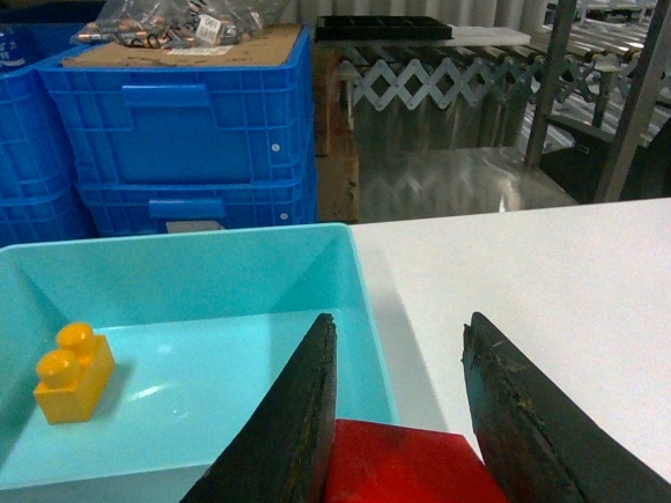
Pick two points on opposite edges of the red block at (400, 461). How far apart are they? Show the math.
Actual size ≈ 2.6 cm
Edge pixels: (330, 461), (481, 461)
Size in the image = 481 - 330 = 151 px
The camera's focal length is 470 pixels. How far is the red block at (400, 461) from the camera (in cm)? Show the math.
Distance from the camera = focal length × actual size / size in the image = 470 × 2.6 / 151 = 8.1 cm
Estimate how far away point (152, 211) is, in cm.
65.6
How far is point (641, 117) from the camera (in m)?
1.016
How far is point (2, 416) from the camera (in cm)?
37.4
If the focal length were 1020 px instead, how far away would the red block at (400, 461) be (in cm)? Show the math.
Distance from the camera = focal length × actual size / size in the image = 1020 × 2.6 / 151 = 17.6 cm
